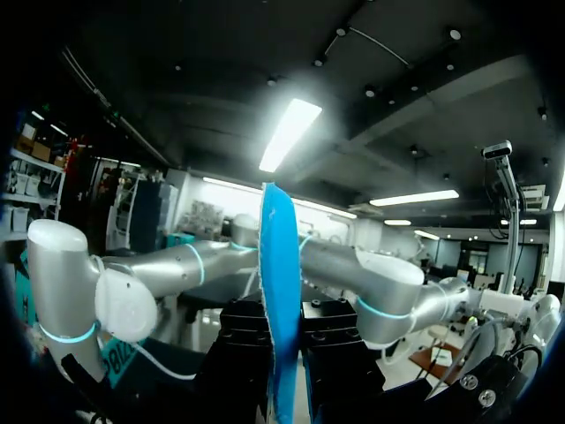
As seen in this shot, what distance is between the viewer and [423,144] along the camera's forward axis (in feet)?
7.47

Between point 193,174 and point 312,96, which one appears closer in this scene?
point 312,96

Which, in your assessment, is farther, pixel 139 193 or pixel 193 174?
pixel 193 174

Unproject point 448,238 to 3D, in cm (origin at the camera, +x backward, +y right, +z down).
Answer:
(-469.0, 558.6, 76.4)

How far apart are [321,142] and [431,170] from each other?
7.521ft

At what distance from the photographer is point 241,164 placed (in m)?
4.91

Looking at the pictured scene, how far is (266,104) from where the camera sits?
2.39 meters

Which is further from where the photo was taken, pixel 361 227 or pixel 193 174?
pixel 361 227

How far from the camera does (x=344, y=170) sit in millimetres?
3831

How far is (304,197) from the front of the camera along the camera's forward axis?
5121 mm

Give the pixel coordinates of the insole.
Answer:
[281,291]

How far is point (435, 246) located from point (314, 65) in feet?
21.83

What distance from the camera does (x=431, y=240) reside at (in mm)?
5261

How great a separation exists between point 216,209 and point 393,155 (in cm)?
428.0

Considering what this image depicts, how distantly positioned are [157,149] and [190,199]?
1744 mm

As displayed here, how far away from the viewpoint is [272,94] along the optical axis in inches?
88.17

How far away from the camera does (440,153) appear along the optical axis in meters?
2.23

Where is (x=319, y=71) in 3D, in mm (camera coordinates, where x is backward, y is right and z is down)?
(-1659, 364, -1693)
